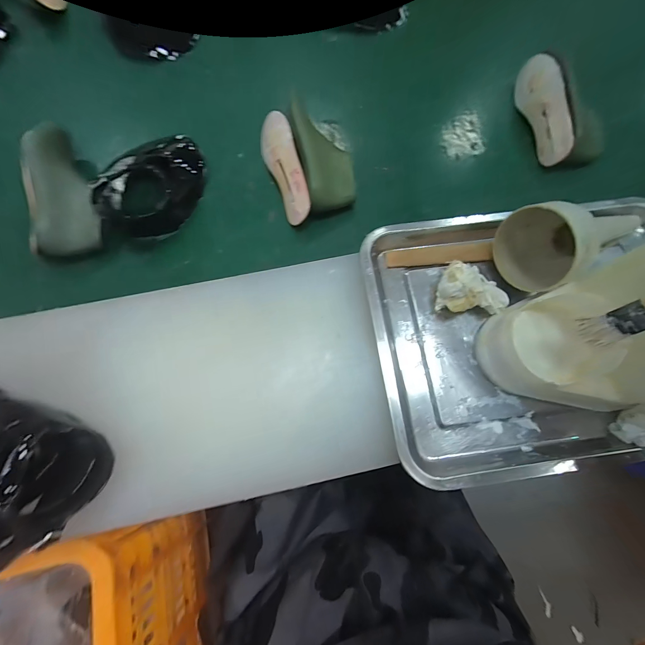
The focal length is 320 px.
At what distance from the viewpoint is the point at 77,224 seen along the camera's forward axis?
0.413 meters

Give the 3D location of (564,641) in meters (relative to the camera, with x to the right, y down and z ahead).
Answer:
(0.643, 0.850, 0.842)

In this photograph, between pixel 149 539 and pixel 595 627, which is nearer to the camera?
pixel 149 539

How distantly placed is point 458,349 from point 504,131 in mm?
417

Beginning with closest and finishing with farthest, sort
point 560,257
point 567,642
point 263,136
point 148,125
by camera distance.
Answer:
point 560,257 → point 263,136 → point 148,125 → point 567,642

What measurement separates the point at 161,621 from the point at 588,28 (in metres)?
1.199

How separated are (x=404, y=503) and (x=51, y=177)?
2.064ft

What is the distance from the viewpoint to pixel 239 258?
0.447 metres

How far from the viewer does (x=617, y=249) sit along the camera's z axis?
389 mm

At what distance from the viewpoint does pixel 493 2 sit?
79.3 centimetres

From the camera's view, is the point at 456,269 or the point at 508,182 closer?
the point at 456,269

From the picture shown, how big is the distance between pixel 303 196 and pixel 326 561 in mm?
451

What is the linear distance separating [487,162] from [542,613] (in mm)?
1182

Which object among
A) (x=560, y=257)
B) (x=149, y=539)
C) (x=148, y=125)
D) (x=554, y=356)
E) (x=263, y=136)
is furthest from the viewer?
(x=148, y=125)

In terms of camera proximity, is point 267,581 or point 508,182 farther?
point 508,182

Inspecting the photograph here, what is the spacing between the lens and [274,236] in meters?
0.458

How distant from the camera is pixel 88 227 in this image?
42.0cm

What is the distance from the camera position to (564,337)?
31.2 centimetres

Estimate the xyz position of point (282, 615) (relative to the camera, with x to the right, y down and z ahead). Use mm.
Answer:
(-41, 305, 329)

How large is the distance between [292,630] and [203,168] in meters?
0.587

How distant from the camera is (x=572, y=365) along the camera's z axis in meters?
0.310

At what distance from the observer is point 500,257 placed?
377mm

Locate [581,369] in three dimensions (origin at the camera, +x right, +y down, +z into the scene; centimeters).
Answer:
(24.9, 4.5, 30.4)
